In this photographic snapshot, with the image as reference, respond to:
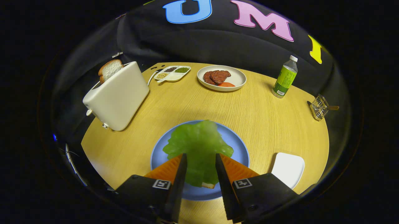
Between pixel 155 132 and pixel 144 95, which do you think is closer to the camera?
pixel 155 132

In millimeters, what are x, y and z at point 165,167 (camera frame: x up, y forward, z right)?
(-68, 99, -42)

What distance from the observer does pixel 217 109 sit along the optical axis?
0.297 m

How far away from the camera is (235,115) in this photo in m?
0.280

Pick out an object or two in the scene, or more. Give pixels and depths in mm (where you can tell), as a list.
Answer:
- small wire rack (319,107)
- round blue plate (238,150): 199 mm
- green-labelled plastic bottle (284,78)
- empty white square tray (288,170)
- white toaster (116,96): 198 mm
- round wooden table (264,121): 261 mm

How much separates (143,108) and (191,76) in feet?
0.863

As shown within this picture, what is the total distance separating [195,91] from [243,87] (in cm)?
19.4

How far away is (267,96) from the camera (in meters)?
0.333

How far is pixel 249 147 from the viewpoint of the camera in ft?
0.711

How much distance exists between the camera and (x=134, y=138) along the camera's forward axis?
0.780 ft

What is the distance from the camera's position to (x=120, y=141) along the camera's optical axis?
0.749 ft

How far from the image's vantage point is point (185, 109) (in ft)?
0.990

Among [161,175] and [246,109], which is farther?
[246,109]

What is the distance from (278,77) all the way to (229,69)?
0.240 m

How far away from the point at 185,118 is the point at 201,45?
0.522 m

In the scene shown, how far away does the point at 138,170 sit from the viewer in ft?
0.590

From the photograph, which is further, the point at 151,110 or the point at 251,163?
the point at 151,110

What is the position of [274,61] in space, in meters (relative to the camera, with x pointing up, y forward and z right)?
(0.367, 0.398, 0.424)
